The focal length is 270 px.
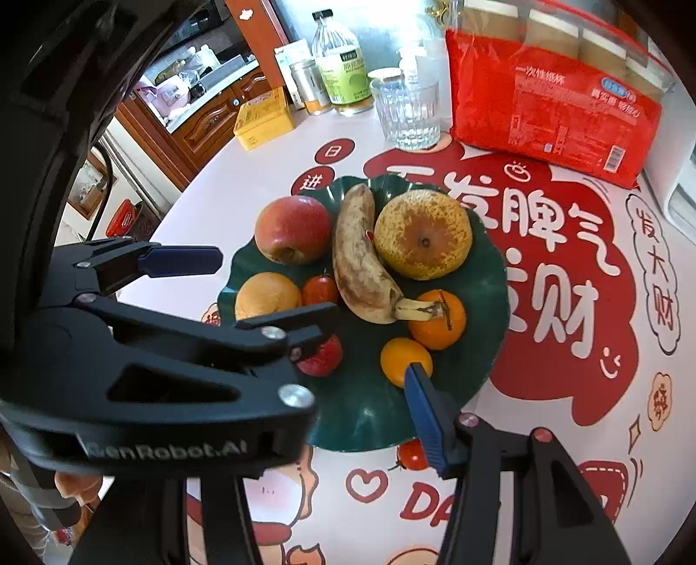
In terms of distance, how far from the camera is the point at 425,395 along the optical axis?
0.305 ft

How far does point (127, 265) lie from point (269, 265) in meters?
0.15

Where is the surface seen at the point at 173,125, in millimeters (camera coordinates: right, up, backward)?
(-775, 767, -793)

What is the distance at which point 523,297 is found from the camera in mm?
183

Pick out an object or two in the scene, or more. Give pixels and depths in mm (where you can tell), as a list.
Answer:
- small orange (405, 361)
- cherry tomato (411, 454): 142 mm
- dark green leaf-shaped plate (370, 413): 166 mm

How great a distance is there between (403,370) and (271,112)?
441mm

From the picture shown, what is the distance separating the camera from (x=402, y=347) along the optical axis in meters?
0.16

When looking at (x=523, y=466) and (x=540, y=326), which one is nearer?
(x=523, y=466)

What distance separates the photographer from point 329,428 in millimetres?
162

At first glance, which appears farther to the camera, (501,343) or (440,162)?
(440,162)

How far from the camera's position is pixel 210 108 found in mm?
937

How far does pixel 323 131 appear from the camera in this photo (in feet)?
1.18

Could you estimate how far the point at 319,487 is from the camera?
0.16 m

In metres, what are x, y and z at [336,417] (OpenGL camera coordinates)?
(-0.008, -0.081, -0.169)

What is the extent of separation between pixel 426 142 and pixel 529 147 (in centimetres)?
13.0

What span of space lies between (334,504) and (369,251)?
0.19 metres

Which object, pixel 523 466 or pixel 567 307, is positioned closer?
pixel 523 466

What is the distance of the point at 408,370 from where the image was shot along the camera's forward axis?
11.3 centimetres
